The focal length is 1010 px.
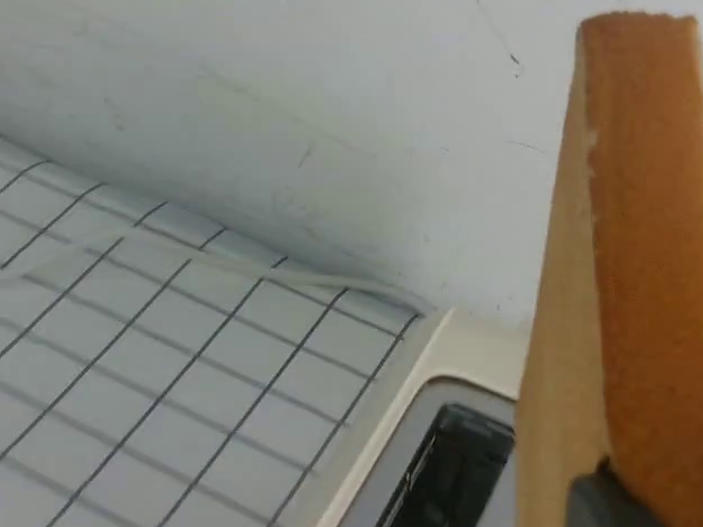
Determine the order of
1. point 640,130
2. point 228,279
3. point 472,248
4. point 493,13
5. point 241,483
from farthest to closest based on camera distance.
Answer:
point 228,279 > point 472,248 > point 241,483 > point 493,13 > point 640,130

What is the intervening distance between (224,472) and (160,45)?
0.798 feet

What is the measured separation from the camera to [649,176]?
135 mm

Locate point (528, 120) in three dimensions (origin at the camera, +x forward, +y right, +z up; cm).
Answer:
(49.5, 8.4, 6.8)

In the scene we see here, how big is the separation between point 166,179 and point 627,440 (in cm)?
56.8

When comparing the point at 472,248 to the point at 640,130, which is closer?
the point at 640,130

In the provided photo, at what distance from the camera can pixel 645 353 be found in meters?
0.118

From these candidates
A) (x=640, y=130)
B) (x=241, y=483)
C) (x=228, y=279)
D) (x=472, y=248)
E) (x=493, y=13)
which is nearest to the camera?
(x=640, y=130)

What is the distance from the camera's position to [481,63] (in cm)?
48.6

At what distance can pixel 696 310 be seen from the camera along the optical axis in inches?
4.81

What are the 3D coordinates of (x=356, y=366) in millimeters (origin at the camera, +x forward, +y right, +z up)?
(578, 3, -59)

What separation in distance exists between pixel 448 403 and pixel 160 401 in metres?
0.235

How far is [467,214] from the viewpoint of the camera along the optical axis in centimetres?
55.6

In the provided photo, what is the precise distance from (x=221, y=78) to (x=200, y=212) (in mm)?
115

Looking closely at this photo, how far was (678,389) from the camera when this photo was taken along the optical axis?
4.48 inches

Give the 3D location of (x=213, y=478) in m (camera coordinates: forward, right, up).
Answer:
(0.520, -0.072, -0.112)

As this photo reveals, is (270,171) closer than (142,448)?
No

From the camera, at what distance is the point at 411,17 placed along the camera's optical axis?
0.489 meters

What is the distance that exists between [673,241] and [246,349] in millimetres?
471

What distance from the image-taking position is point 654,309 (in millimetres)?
122

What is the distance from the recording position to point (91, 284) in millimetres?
620

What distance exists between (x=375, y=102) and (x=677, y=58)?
0.389 m

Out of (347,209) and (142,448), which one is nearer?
(142,448)
